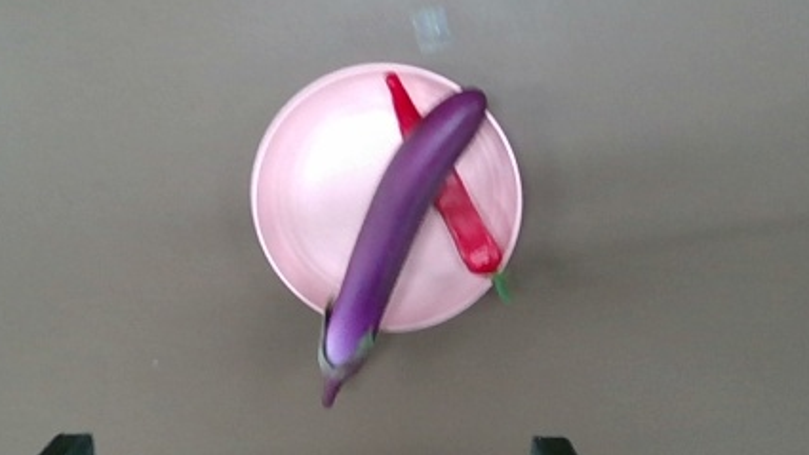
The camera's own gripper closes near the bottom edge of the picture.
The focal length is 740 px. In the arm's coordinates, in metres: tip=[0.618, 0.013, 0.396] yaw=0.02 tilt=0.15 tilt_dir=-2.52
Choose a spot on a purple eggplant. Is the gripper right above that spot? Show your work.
Purple eggplant: pixel (408, 185)
Spot straight below the gripper: (411, 175)
Error right in the image ≈ -0.003 m
Error up in the image ≈ -0.008 m
Image right, in the arm's axes = (cos(yaw), sin(yaw)) = (cos(0.02), sin(0.02)) = (1.000, 0.020)
Image up, in the arm's axes = (-sin(yaw), cos(yaw)) = (-0.020, 1.000)
Move = error right * image right + error up * image up = -0.003 * (1.000, 0.020) + (-0.008) * (-0.020, 1.000) = (-0.003, -0.008) m
Goal = tip + move = (0.618, 0.013) + (-0.003, -0.008) = (0.615, 0.005) m
Distance to move = sqrt((-0.003)^2 + (-0.008)^2) = 0.009 m
Lined up (within 0.02 m)? 0.009 < 0.02, so yes
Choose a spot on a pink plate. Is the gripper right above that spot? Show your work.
Pink plate: pixel (328, 145)
Spot straight below the gripper: (411, 175)
Error right in the image ≈ -0.066 m
Error up in the image ≈ 0.013 m
Image right, in the arm's axes = (cos(yaw), sin(yaw)) = (cos(0.02), sin(0.02)) = (1.000, 0.020)
Image up, in the arm's axes = (-sin(yaw), cos(yaw)) = (-0.020, 1.000)
Move = error right * image right + error up * image up = -0.066 * (1.000, 0.020) + 0.013 * (-0.020, 1.000) = (-0.066, 0.012) m
Goal = tip + move = (0.618, 0.013) + (-0.066, 0.012) = (0.552, 0.025) m
Distance to move = sqrt((-0.066)^2 + 0.012^2) = 0.067 m
Lined up (within 0.02 m)? 0.067 >= 0.02, so no
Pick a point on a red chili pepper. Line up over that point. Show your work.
Red chili pepper: pixel (480, 252)
Spot straight below the gripper: (411, 175)
Error right in the image ≈ 0.047 m
Error up in the image ≈ -0.058 m
Image right, in the arm's axes = (cos(yaw), sin(yaw)) = (cos(0.02), sin(0.02)) = (1.000, 0.020)
Image up, in the arm's axes = (-sin(yaw), cos(yaw)) = (-0.020, 1.000)
Move = error right * image right + error up * image up = 0.047 * (1.000, 0.020) + (-0.058) * (-0.020, 1.000) = (0.048, -0.057) m
Goal = tip + move = (0.618, 0.013) + (0.048, -0.057) = (0.666, -0.044) m
Distance to move = sqrt(0.048^2 + (-0.057)^2) = 0.075 m
Lined up to begin with (within 0.02 m)? 0.075 >= 0.02, so no
